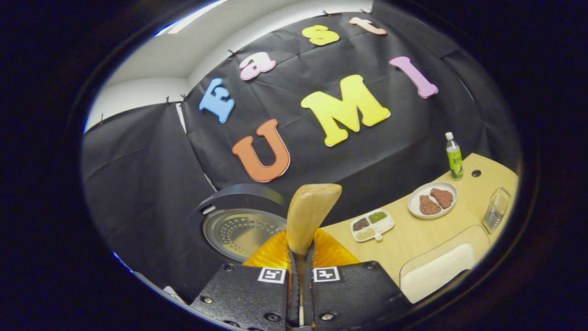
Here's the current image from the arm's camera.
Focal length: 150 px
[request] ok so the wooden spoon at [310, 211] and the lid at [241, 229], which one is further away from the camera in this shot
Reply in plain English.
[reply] Measured from the camera, the farther of the wooden spoon at [310, 211] and the lid at [241, 229] is the lid.
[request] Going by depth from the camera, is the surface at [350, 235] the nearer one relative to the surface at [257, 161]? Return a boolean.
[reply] True
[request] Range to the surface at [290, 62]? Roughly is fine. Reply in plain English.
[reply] By my estimate, the surface at [290, 62] is 564 millimeters from the camera.
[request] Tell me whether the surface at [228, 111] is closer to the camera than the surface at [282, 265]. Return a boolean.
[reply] False
